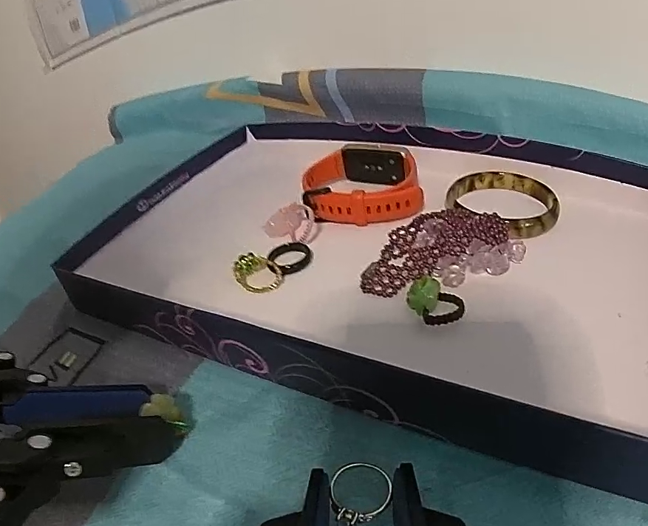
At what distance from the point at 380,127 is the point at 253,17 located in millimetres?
230

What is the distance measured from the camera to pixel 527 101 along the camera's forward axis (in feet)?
1.003

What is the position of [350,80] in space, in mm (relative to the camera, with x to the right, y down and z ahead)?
(20, -164, 378)

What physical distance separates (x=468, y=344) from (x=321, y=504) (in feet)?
0.294

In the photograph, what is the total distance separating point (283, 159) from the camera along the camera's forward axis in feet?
1.073

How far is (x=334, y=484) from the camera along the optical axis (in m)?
0.126

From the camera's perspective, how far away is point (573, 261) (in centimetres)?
19.0

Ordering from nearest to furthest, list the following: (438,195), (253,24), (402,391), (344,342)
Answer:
(402,391) → (344,342) → (438,195) → (253,24)

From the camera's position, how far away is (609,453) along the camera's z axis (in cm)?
9.3

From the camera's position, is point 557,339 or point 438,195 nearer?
point 557,339

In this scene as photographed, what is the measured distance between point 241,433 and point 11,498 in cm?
8.3

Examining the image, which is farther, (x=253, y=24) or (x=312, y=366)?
(x=253, y=24)

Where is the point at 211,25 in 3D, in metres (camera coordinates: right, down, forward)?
(-0.122, -0.264, 0.436)

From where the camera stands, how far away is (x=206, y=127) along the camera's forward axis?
19.10 inches

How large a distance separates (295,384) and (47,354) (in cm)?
15.0

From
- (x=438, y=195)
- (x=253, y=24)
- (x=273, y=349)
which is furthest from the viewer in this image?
(x=253, y=24)

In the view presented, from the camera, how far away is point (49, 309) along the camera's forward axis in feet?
0.805

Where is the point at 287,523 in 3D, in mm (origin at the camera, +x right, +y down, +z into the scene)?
(-9, 56, 87)

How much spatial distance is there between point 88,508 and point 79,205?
32.0cm

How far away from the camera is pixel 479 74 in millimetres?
327

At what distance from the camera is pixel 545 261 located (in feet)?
0.632

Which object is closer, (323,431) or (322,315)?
(323,431)

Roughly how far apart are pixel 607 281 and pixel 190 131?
1.491ft
